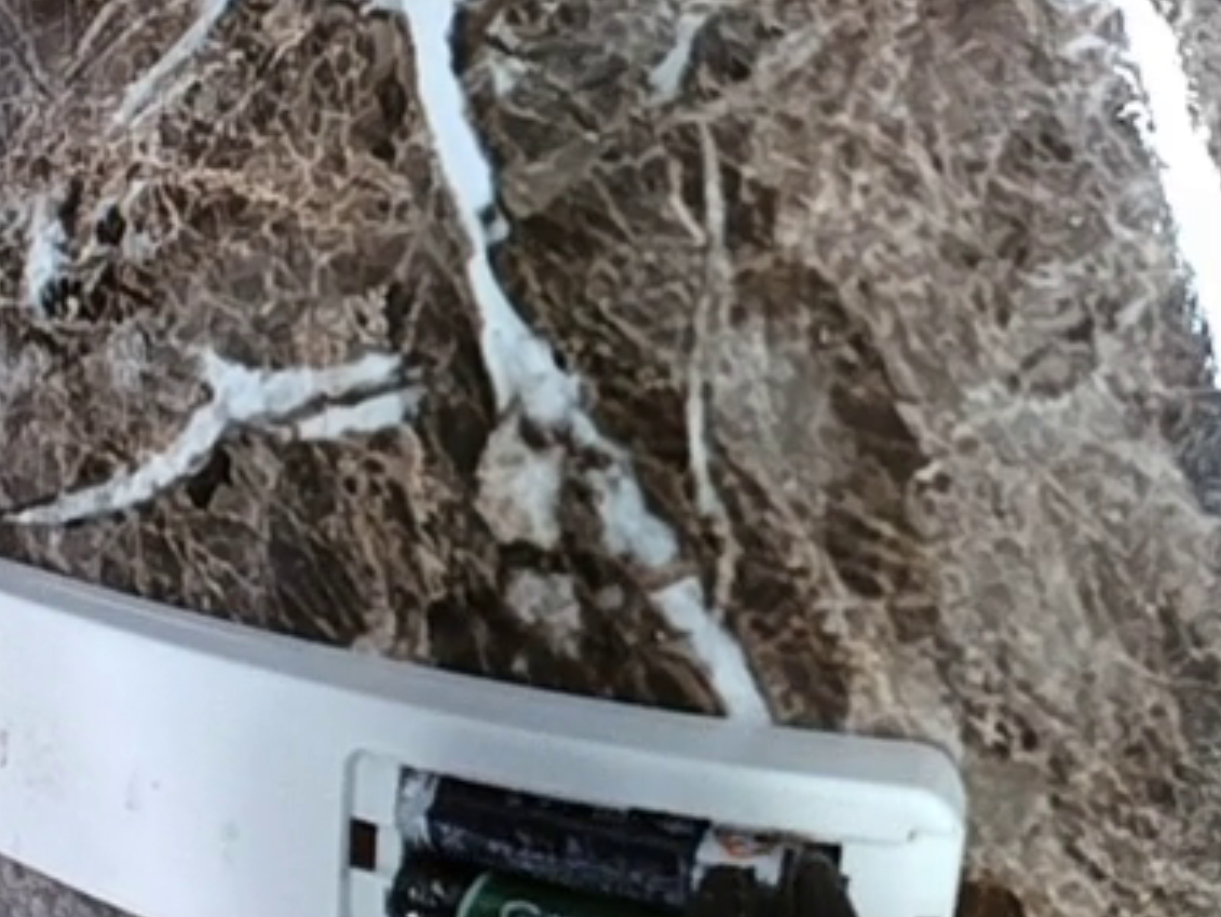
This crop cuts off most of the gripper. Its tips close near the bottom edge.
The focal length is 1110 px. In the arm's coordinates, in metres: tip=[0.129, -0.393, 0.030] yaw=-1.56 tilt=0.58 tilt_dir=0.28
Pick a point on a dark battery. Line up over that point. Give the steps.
Dark battery: pixel (629, 853)
Going straight down, the gripper lands at: (775, 891)
Offset right in the image ≈ -0.015 m
Offset up in the image ≈ 0.003 m
Image right, in the arm's axes = (cos(yaw), sin(yaw)) = (cos(-1.56), sin(-1.56)) = (0.011, -1.000)
Image up, in the arm's axes = (-sin(yaw), cos(yaw)) = (1.000, 0.011)
Move = offset right × image right + offset up × image up = -0.015 × (0.011, -1.000) + 0.003 × (1.000, 0.011) = (0.003, 0.015) m
Goal = tip + move = (0.129, -0.393) + (0.003, 0.015) = (0.132, -0.378) m
Length of the move = √(0.003² + 0.015²) = 0.015 m
Already lined up (within 0.02 m)? 0.015 < 0.02, so yes
